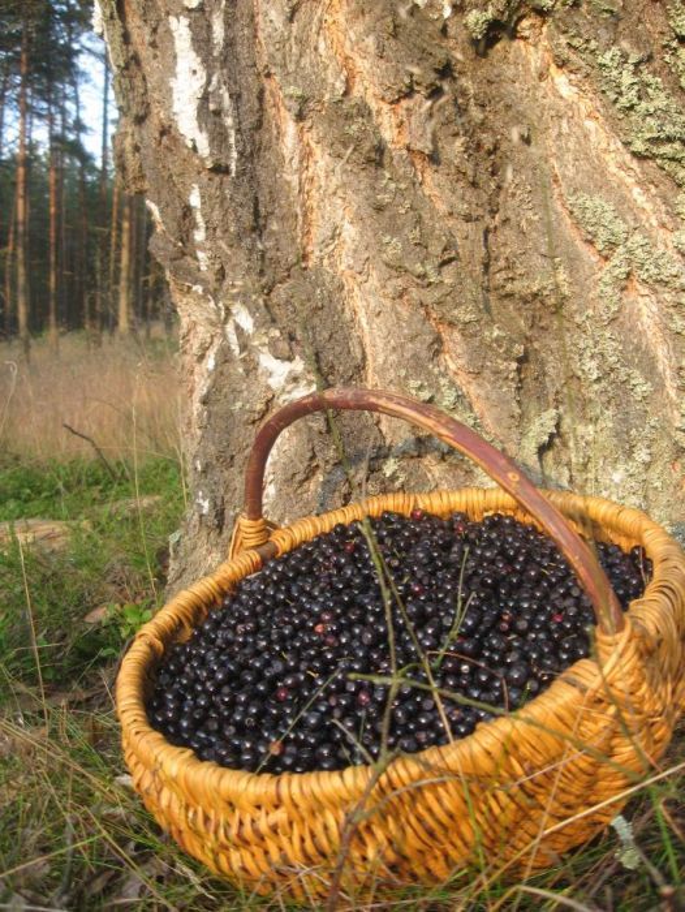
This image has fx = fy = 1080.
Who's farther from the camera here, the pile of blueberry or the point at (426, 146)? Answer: The point at (426, 146).
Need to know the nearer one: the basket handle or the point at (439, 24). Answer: The basket handle is nearer.
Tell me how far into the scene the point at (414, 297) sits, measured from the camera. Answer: The depth is 991 millimeters.
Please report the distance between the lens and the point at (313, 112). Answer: 963 millimeters from the camera.
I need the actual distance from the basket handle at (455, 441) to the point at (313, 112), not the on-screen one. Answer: Close to 375 millimeters.
